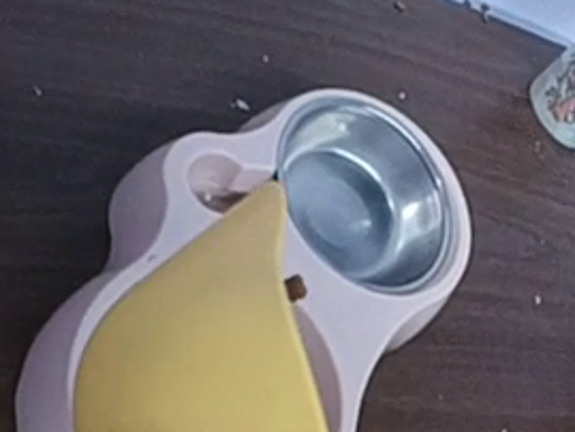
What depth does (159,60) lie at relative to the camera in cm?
43.8

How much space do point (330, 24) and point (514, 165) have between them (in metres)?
0.182

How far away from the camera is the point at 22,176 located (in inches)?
14.19

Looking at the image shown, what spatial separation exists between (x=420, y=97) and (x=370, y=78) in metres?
0.044

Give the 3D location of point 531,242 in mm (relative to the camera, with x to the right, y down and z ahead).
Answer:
(185, 16, 528)

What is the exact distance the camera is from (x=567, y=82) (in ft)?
1.883

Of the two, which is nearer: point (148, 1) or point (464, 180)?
point (148, 1)

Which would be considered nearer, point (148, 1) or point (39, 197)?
point (39, 197)

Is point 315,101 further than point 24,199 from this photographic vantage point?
Yes

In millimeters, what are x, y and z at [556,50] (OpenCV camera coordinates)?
(272, -177, 694)

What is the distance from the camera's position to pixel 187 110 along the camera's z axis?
1.410 feet

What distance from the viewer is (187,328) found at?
119 millimetres

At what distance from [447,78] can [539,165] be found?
0.106 metres

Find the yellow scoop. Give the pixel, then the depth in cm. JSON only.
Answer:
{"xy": [214, 400], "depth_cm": 11.0}

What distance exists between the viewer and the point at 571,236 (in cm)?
56.0

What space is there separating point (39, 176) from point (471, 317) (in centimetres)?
28.4

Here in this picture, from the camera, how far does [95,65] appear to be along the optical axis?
414mm

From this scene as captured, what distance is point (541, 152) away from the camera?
0.590 metres
